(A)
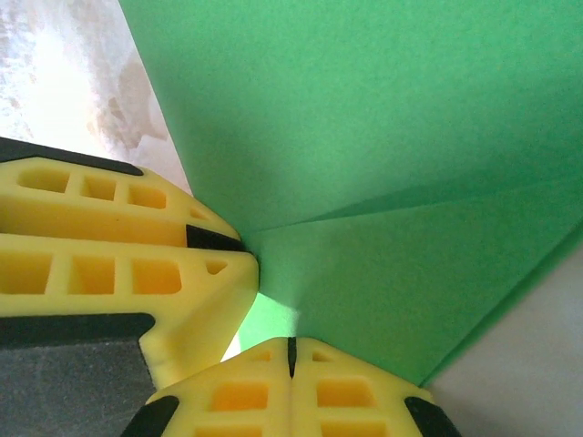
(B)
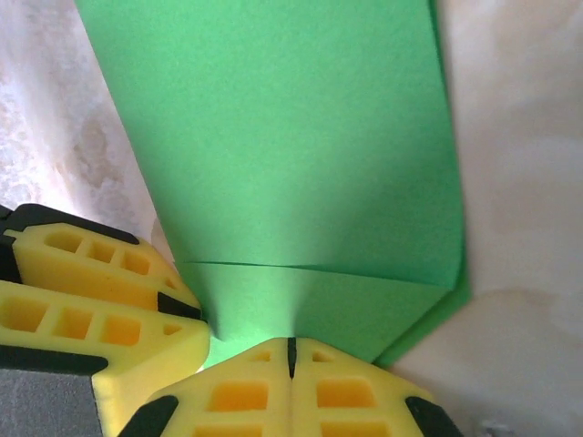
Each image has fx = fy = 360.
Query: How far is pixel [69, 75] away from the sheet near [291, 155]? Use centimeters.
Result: 11.6 cm
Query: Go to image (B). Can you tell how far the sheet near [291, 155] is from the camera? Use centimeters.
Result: 7.5 cm
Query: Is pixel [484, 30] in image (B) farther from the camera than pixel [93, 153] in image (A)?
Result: no
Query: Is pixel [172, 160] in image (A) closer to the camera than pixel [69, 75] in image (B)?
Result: yes
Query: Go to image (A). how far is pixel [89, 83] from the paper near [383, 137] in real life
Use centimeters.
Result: 14.2 cm
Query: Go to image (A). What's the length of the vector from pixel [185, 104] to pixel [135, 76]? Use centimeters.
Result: 3.5 cm
